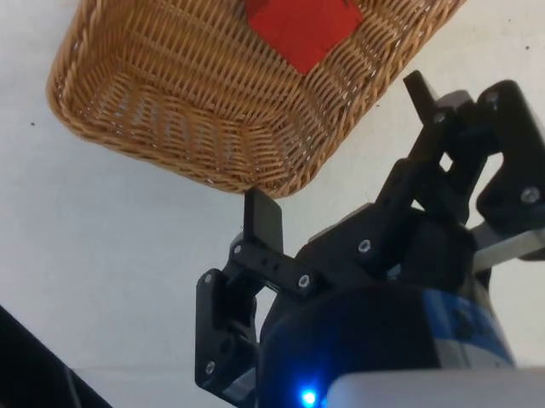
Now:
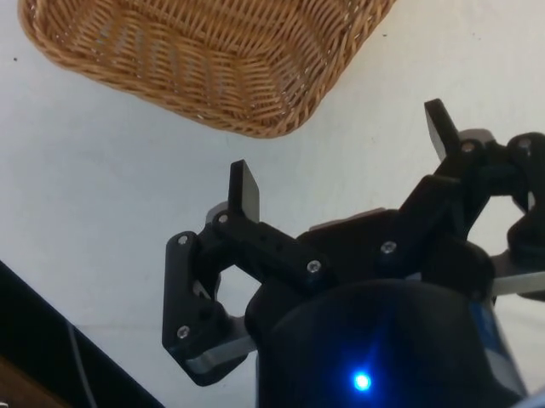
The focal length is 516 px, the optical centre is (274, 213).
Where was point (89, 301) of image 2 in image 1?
[88, 346]
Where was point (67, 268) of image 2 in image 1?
[68, 314]
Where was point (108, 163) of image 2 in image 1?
[115, 217]
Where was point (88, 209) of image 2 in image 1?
[92, 259]
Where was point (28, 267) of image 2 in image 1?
[29, 314]
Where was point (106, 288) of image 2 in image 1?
[105, 333]
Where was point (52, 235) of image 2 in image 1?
[55, 283]
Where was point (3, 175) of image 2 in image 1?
[12, 228]
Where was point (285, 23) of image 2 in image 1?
[288, 96]
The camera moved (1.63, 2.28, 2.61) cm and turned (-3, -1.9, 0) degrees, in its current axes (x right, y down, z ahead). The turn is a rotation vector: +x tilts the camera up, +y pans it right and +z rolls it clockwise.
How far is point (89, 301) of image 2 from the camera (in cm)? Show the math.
Same point in image 1: (88, 346)
Lens distortion: small
With the camera's turn undone = (88, 346) rotated by (3, 1.9, 0) degrees = (109, 316)
Shift in x = 109 - 89 = 20 px
Pixels from centre = 109 - 274 = -165 px
Depth = (focal length · move right - pixels from centre · move ahead) / shift = (516 · 1.63 - (-165) · 2.61) / 20 = (841.08 - (-430.65)) / 20 = 1271.73 / 20 = 63.6 cm
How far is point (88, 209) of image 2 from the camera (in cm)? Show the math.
Same point in image 1: (92, 259)
Lens distortion: small
With the camera's turn undone = (92, 259) rotated by (3, 1.9, 0) degrees = (112, 232)
Shift in x = 112 - 88 = 24 px
Pixels from centre = 112 - 274 = -162 px
Depth = (focal length · move right - pixels from centre · move ahead) / shift = (516 · 1.63 - (-162) · 2.61) / 24 = (841.08 - (-422.82)) / 24 = 1263.9 / 24 = 52.7 cm
